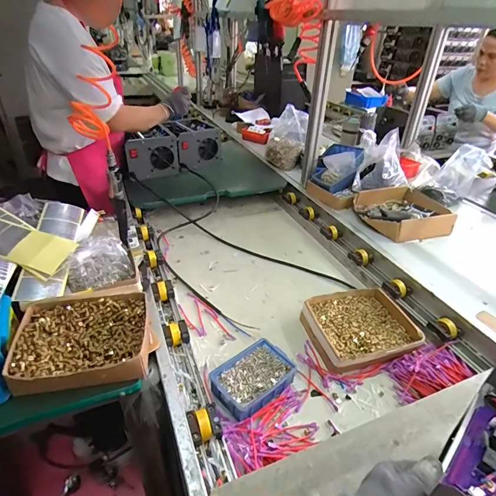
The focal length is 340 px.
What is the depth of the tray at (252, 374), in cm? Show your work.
Opposite edges: (220, 402), (284, 353)
True span ~ 15.7 cm
Span in pixels = sqrt((284 - 220)**2 + (402 - 353)**2) = 81 px
Depth = focal length * true span / span in pixels = 340 * 15.7 / 81 = 65.9 cm
